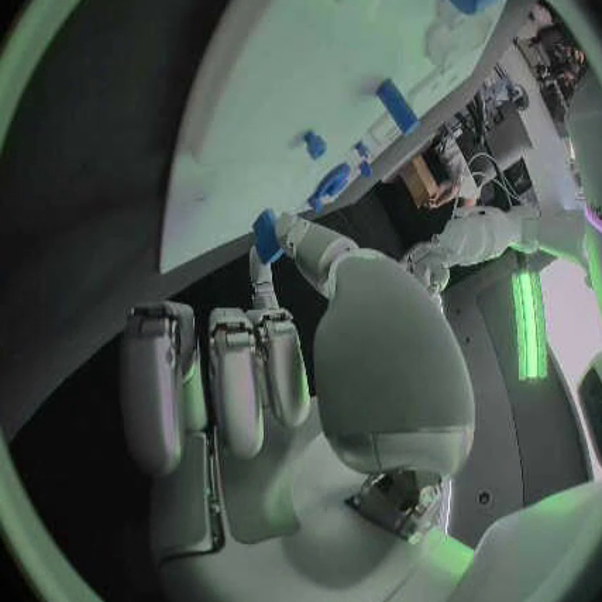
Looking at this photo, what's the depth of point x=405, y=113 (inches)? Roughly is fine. 4 inches.
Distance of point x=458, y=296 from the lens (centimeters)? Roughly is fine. 213 centimeters.
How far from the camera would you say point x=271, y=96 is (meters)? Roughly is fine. 0.07 meters.
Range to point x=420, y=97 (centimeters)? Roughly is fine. 16 centimeters.
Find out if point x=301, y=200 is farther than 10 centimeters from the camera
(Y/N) Y.
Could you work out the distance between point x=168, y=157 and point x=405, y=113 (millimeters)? 154 millimeters.
